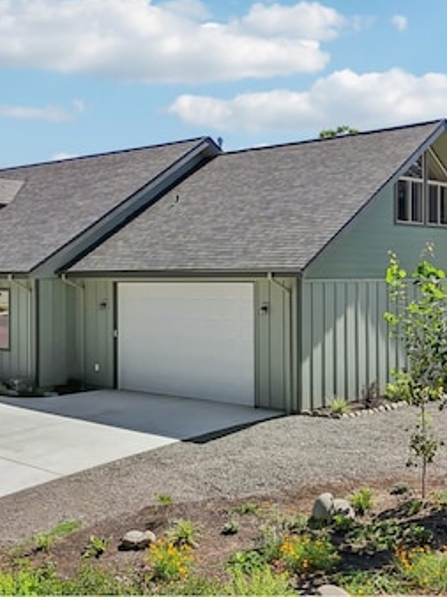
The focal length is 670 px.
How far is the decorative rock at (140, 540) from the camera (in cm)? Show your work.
Edge pixels: (120, 540), (156, 540)
Actual span ~ 31.1 cm
Apparent span = 156 - 120 = 36 px
Distance from the camera = focal length * actual span / apparent span = 670 * 31.1 / 36 = 578.8 cm
